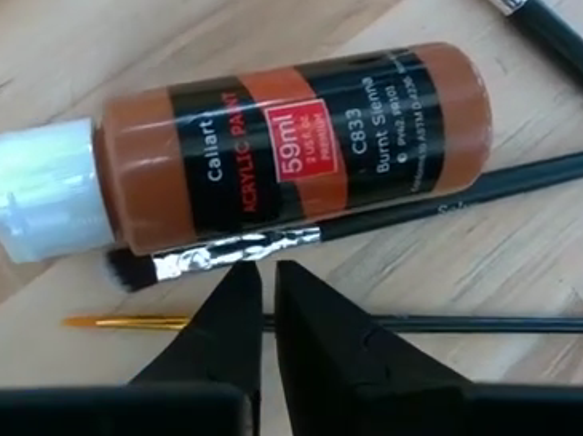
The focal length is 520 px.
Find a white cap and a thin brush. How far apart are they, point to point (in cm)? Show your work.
White cap: pixel (42, 190), depth ≈ 9.6 cm
Thin brush: pixel (138, 270), depth ≈ 12.3 cm
Difference in the image plane ≈ 2.3 cm
Depth difference = 12.3 − 9.6 = 2.7 cm
Distance = √(difference in the image plane² + depth difference²) = √(2.3² + 2.7²) = 3.5 cm
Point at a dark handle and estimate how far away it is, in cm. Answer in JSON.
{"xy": [534, 18], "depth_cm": 13.2}
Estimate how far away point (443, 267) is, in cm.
13.3
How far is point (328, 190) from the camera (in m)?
0.100
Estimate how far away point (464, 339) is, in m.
0.133
